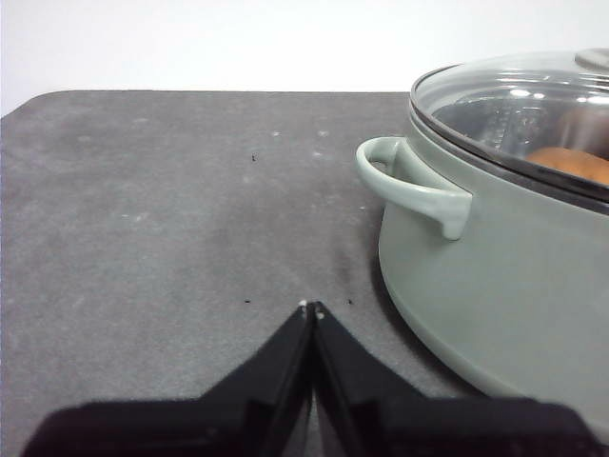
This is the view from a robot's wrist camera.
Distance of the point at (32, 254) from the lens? From the viewpoint of this photo, the point at (32, 254) is 34.5 centimeters away.
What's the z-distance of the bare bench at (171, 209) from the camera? The depth of the bare bench at (171, 209) is 40.8 centimeters.
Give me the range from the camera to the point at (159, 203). The range from the camera to the point at (159, 203) is 41.8 centimeters.
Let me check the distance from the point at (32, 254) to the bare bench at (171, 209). The distance from the point at (32, 254) to the bare bench at (171, 209) is 11.6 centimeters.
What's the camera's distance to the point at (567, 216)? The estimated depth of the point at (567, 216) from the camera is 16.6 centimeters.
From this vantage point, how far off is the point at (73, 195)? The point at (73, 195) is at a depth of 42.6 centimeters.
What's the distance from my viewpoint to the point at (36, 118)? The point at (36, 118) appears at a camera distance of 60.1 centimeters.
